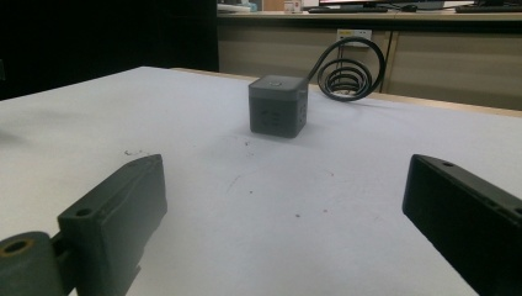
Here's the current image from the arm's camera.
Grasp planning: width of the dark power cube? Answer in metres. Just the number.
0.064
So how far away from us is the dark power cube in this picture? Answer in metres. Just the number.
0.289
